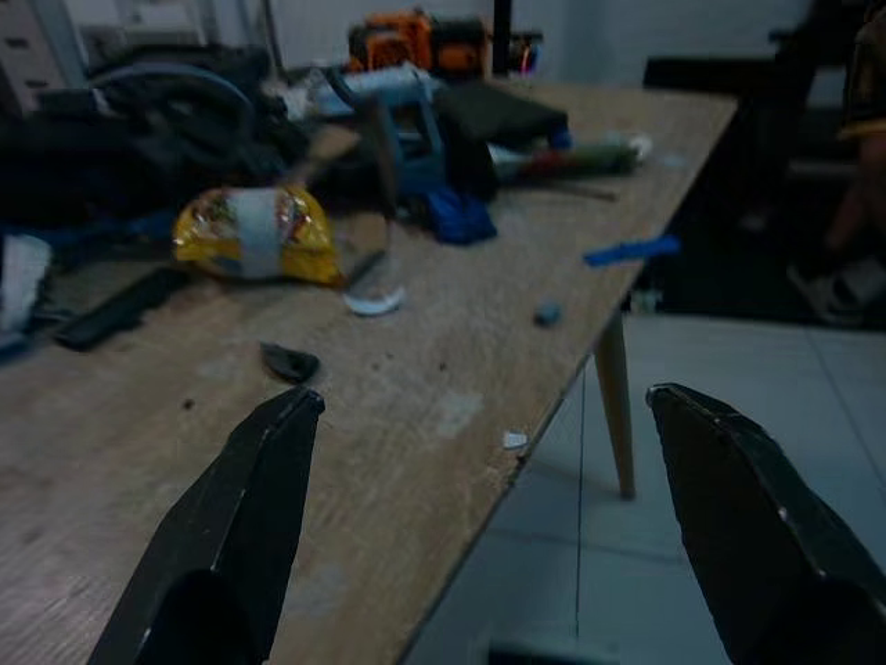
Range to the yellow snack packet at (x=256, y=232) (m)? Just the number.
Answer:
0.363
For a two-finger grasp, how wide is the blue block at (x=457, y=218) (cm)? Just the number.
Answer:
4.8
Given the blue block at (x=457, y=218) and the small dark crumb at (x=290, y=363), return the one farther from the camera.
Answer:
blue block
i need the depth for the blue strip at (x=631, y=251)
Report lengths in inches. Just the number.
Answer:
15.7
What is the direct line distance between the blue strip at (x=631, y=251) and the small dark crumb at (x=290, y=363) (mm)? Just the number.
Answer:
245
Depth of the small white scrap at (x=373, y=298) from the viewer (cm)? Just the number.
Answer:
37.6
